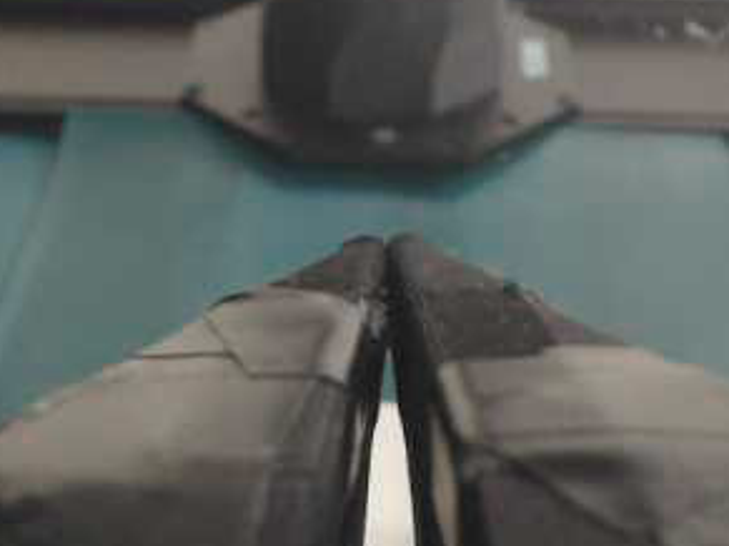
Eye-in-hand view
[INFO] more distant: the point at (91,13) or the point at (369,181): the point at (91,13)
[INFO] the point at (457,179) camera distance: 30 inches
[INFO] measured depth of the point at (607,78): 34 inches
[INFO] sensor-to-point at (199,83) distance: 32 inches
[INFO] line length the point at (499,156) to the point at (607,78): 5 inches
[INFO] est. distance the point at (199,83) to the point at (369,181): 4 inches
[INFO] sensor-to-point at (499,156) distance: 30 inches
